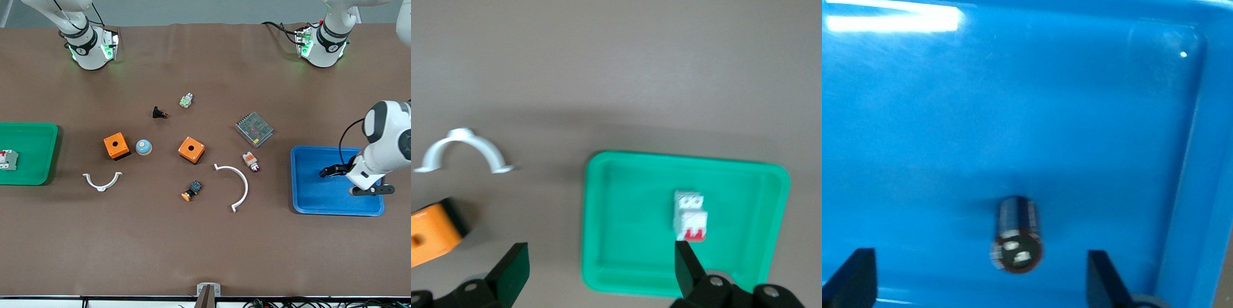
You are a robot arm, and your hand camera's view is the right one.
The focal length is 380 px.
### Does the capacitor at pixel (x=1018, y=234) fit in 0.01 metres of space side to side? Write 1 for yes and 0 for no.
0

